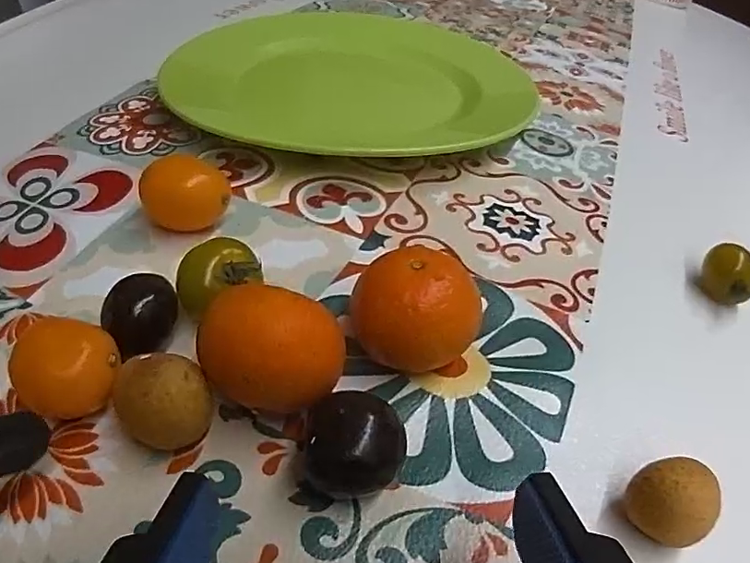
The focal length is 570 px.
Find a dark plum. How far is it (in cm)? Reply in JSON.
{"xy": [352, 445], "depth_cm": 13.5}
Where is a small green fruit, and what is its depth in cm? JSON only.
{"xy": [730, 272], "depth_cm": 20.5}
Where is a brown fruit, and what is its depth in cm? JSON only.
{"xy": [672, 500], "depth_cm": 13.0}
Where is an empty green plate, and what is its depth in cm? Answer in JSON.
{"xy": [348, 85], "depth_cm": 31.6}
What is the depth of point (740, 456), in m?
0.164
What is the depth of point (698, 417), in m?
0.175
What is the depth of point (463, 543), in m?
0.141
